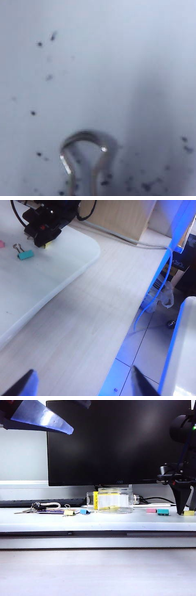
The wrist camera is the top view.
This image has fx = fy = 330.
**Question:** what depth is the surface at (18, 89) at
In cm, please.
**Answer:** That's 10.4 centimetres.

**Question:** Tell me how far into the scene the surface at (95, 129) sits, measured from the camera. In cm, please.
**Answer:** It's about 10.4 centimetres away.

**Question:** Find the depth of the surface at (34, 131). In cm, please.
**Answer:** Depth: 10.5 centimetres.

